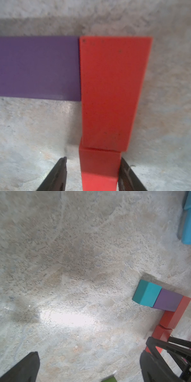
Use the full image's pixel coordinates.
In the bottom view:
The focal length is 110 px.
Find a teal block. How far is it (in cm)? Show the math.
Pixel: (147, 294)
Endpoints: (136, 289), (156, 298)
Size in pixels = sqrt((156 - 136)^2 + (298 - 289)^2) = 22 px
True size ≈ 3.1 cm
Depth = focal length * true size / size in pixels = 110 * 3.1 / 22 = 15.5 cm
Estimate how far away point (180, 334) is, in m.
0.257
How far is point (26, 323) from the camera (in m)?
0.112
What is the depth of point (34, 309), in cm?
11.0
